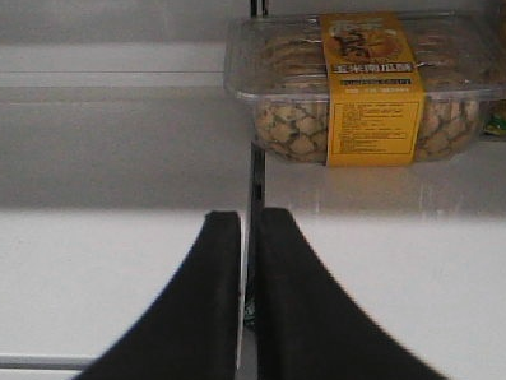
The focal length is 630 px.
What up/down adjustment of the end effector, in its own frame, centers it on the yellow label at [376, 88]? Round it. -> 10 centimetres down
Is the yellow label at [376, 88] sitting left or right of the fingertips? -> right
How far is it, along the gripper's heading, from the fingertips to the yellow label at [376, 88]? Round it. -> 36 centimetres
